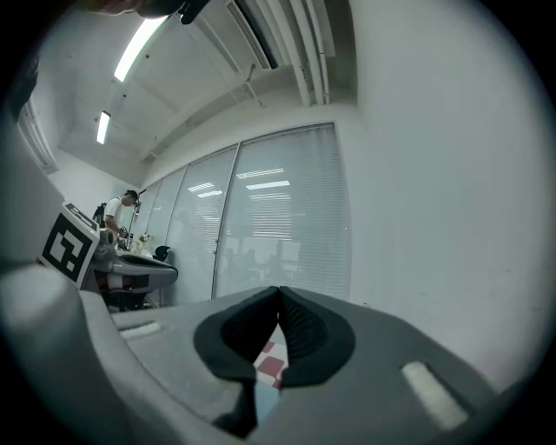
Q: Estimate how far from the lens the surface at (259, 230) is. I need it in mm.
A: Depth: 1031 mm.
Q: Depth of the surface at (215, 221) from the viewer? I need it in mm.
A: Close to 1224 mm.
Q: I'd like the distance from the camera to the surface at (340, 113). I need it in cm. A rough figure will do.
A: I'd estimate 107 cm.
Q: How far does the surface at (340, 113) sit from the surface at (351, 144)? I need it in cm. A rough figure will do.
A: About 50 cm apart.
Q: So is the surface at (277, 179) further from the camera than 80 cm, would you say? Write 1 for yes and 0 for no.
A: 1
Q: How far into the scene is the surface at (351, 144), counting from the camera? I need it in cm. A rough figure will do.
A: The depth is 93 cm.
